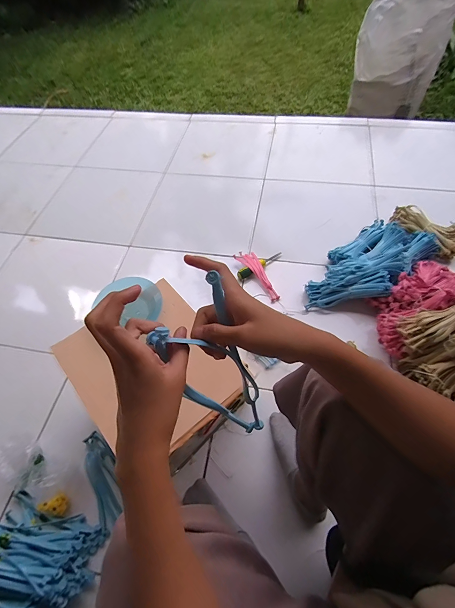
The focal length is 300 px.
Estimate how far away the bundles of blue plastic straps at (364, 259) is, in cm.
85.2
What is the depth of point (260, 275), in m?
0.891
